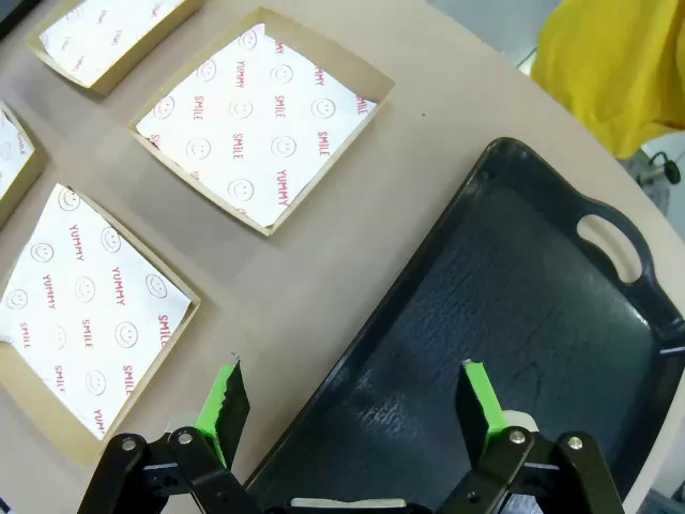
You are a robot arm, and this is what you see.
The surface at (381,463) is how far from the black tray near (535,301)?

Approx. 16.3 centimetres.

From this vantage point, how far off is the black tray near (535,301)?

Approx. 27.0 centimetres.

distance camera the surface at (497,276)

Approx. 26.8 centimetres.

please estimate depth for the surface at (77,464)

Approx. 21.0 centimetres.

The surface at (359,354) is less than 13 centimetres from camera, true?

No.

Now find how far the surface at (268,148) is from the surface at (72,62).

Approx. 21.7 centimetres.

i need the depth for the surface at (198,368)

Approx. 23.7 centimetres.

